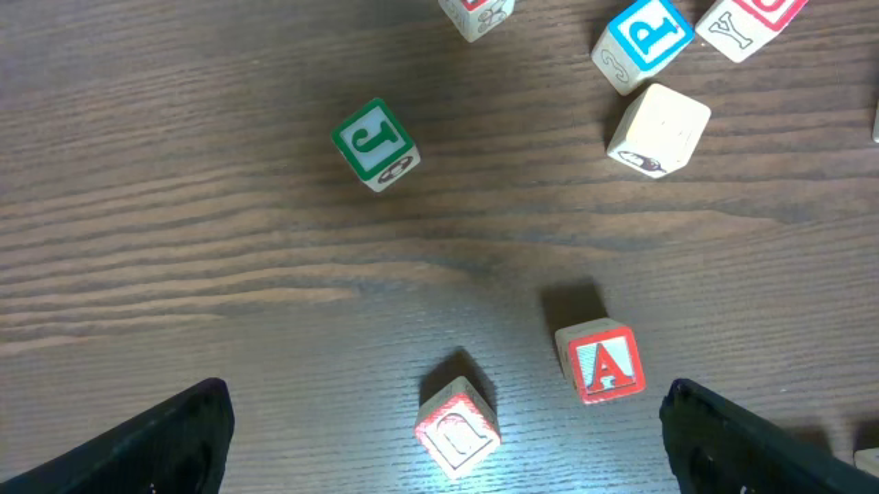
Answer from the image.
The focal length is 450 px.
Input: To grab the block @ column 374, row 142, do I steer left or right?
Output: Left.
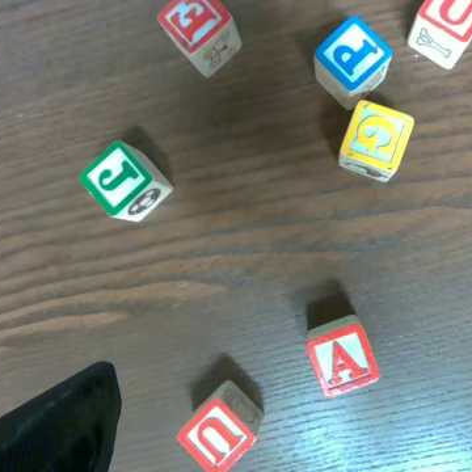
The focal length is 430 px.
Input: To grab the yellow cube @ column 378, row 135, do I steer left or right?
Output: Right.
